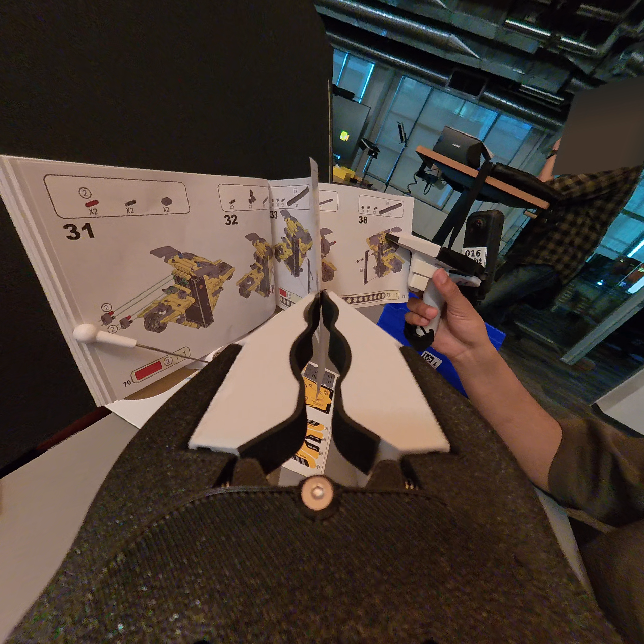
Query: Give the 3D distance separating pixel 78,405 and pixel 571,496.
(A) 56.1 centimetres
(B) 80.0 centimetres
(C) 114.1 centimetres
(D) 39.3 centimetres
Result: (A) 56.1 centimetres
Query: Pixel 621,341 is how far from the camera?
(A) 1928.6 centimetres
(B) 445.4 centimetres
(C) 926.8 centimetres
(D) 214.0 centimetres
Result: (B) 445.4 centimetres
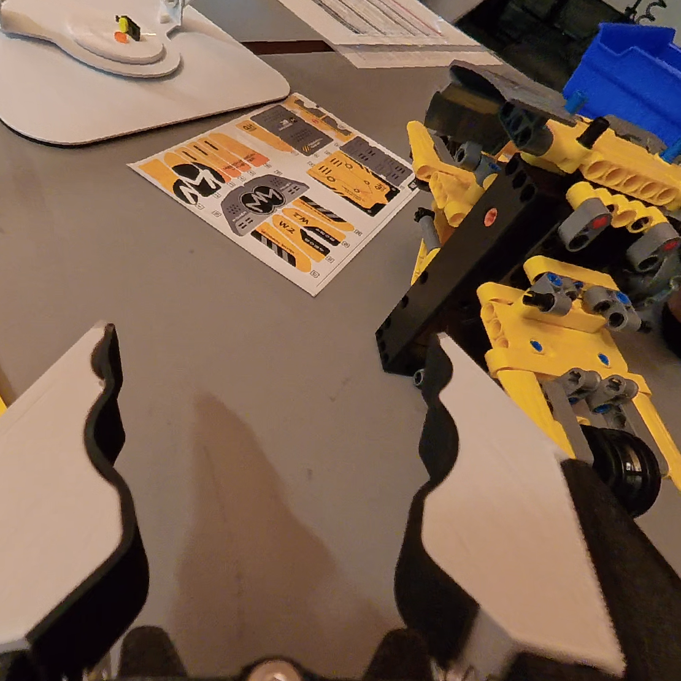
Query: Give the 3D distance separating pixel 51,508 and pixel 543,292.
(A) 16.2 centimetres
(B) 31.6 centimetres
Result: (A) 16.2 centimetres
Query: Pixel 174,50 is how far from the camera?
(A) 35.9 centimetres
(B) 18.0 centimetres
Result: (A) 35.9 centimetres
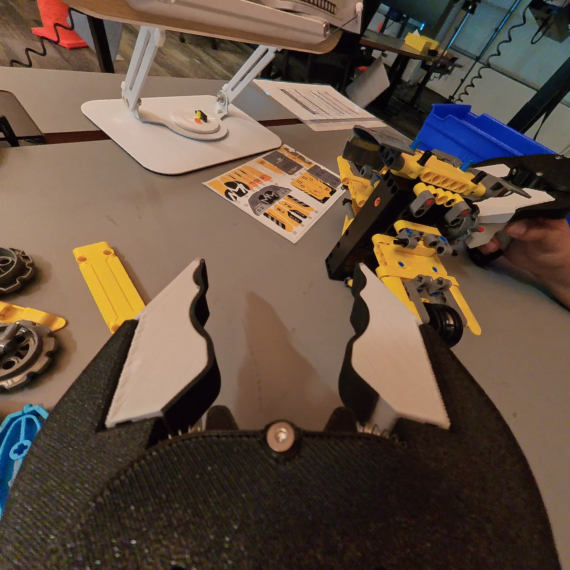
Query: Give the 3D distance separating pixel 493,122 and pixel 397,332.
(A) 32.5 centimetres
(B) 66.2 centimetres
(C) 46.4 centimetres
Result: (B) 66.2 centimetres
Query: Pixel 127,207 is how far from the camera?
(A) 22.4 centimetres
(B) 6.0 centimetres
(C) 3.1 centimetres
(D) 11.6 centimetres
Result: (A) 22.4 centimetres
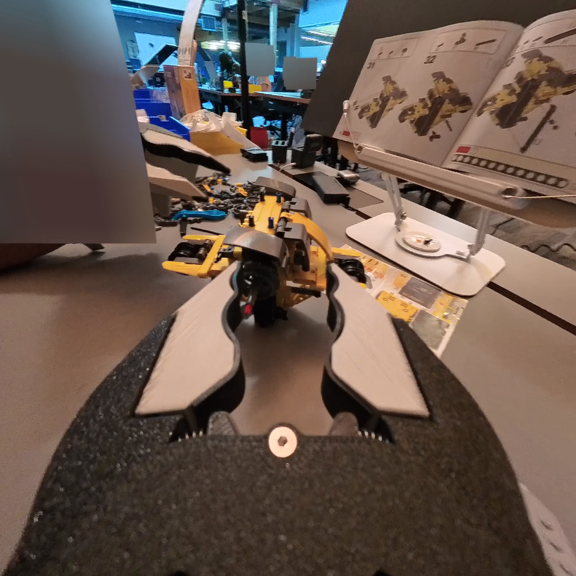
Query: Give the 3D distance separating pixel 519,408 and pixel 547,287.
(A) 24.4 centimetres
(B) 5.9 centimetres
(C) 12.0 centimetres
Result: (A) 24.4 centimetres
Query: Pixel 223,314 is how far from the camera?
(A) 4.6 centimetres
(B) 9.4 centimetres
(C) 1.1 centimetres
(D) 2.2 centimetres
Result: (B) 9.4 centimetres
